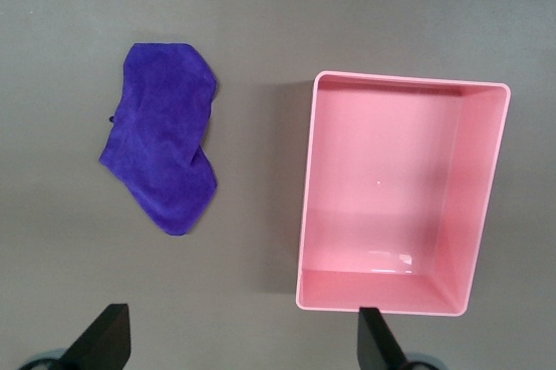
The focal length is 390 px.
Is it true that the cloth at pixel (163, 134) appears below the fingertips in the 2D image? no
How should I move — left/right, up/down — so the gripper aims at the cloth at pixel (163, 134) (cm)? left 14.5 centimetres; up 6.8 centimetres
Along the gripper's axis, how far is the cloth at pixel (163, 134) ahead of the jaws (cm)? 41.0 centimetres
